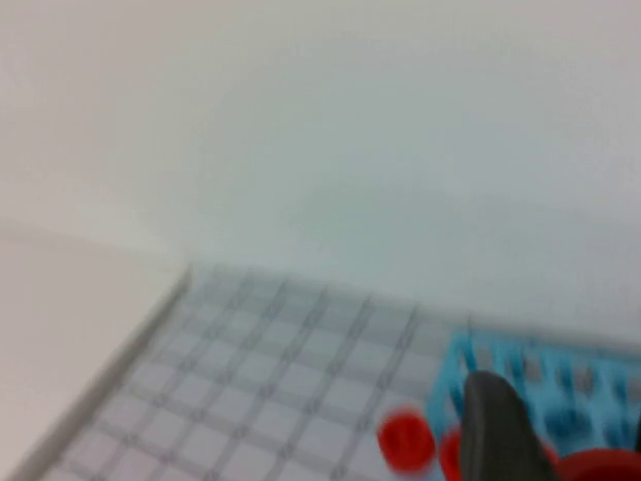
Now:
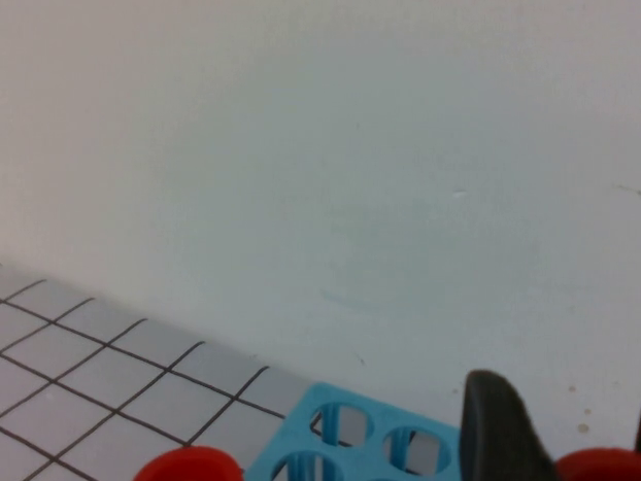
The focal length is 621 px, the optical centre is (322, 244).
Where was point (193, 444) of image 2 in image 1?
[390, 390]
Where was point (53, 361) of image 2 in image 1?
[286, 346]
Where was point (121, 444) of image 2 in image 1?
[346, 394]
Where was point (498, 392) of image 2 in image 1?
on the gripper
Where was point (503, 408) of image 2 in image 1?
on the gripper
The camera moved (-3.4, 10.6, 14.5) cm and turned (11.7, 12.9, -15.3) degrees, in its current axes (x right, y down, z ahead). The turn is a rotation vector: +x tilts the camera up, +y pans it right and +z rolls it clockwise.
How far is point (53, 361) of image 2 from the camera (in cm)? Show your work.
Match in image 1: (286, 346)
Lens distortion: small
Without the rotation = (286, 346) rotated by (-11.7, -12.9, 15.3) degrees = (89, 455)
Disparity in y = 455 - 361 = 94 px
Pixels from centre = 455 - 244 = 211 px
Depth = (focal length × move down - pixels from centre × move ahead) / disparity = (621 × 10.6 - 211 × 14.5) / 94 = (6582.6 - 3059.5) / 94 = 3523.1 / 94 = 37.5 cm
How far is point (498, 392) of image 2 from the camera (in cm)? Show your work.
Match in image 1: it moves with the camera, so can't triangulate
Estimated depth ≈ 10.2 cm
